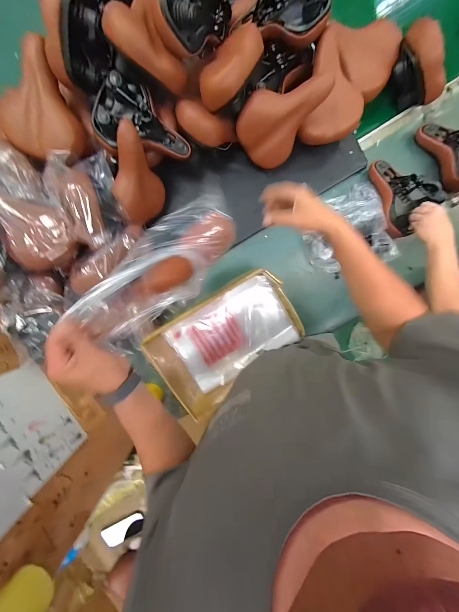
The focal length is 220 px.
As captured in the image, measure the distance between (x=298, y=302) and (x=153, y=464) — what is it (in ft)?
2.19

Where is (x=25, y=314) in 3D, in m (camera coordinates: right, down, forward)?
(-0.544, 0.024, 0.584)

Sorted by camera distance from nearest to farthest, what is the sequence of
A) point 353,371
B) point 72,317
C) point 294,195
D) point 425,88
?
point 353,371, point 72,317, point 294,195, point 425,88

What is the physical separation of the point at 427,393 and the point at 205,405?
59.1 centimetres

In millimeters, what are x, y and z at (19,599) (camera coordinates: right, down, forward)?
(-353, 494, 368)

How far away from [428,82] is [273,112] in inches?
17.38

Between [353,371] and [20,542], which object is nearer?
[353,371]

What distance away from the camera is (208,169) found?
72.1 cm

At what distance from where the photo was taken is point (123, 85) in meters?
0.54

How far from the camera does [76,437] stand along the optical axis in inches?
25.74

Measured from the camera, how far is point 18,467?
506 millimetres

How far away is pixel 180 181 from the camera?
71.1cm

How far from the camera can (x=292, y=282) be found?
821 mm

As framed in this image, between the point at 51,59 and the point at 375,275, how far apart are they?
85.6 centimetres

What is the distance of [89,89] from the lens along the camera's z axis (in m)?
0.57

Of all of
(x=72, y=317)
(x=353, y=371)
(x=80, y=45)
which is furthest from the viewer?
(x=80, y=45)

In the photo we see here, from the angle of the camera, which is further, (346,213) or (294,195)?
(346,213)

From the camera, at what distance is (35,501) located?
0.50m

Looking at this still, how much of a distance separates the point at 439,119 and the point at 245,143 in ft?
2.09

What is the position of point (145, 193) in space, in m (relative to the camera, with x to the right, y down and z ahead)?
(-0.235, -0.315, 0.612)

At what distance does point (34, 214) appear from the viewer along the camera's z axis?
570mm

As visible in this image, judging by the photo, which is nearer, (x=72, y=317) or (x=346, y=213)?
(x=72, y=317)

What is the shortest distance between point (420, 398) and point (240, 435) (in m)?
0.20
